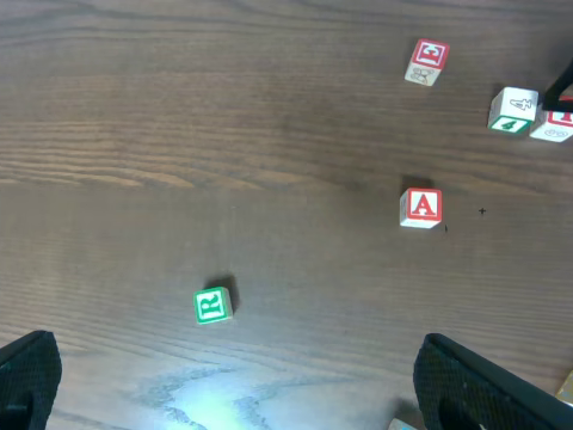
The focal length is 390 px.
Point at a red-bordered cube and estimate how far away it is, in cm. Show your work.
Position in the image: (423, 198)
Opposite edges: (421, 189), (421, 227)
Size in the image = 227 - 189 = 38 px
Physical size ≈ 3.5 cm
Distance from the camera = focal length * physical size / size in the image = 390 * 3.5 / 38 = 35.9 cm
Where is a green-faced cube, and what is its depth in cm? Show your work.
Position in the image: (213, 306)
Opposite edges: (194, 308), (230, 302)
Size in the image = sqrt((230 - 194)^2 + (308 - 302)^2) = 36 px
Physical size ≈ 3.4 cm
Distance from the camera = focal length * physical size / size in the image = 390 * 3.4 / 36 = 36.8 cm
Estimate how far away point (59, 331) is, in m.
0.41
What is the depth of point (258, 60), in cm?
44.9
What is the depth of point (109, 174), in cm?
44.7
